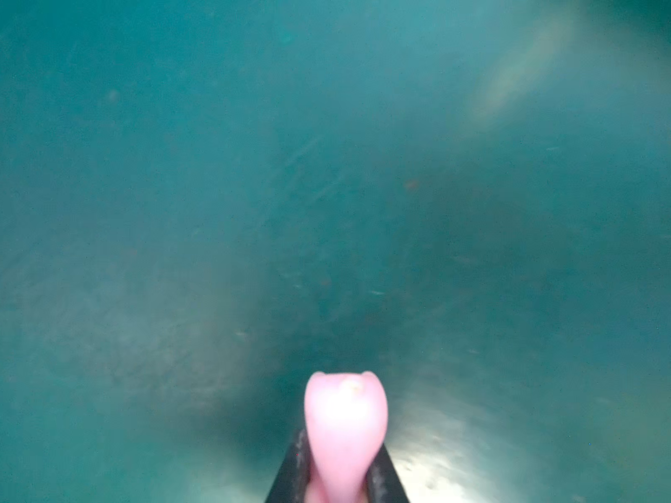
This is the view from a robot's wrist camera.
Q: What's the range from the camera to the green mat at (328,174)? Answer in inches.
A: 5.2 inches
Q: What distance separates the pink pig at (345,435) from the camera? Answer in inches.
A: 3.1 inches
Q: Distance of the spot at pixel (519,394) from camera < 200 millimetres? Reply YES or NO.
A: YES
